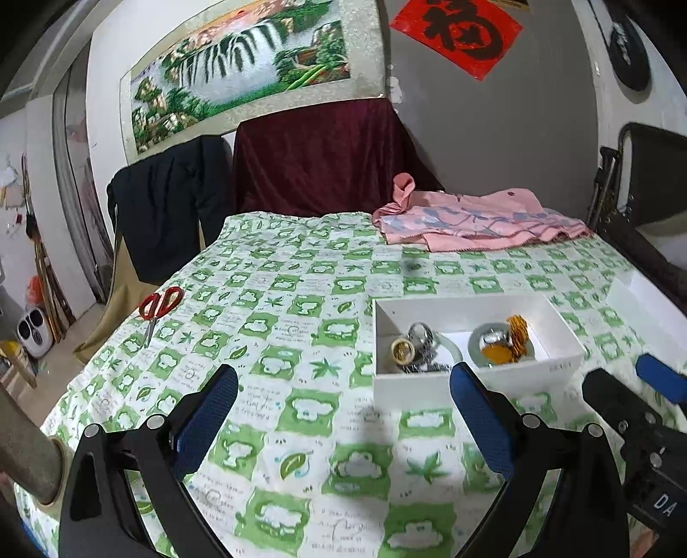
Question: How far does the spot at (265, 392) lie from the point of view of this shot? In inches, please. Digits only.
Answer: 8.4

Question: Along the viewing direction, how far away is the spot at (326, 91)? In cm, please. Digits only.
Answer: 61.3

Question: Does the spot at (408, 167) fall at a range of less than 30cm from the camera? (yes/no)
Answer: No.

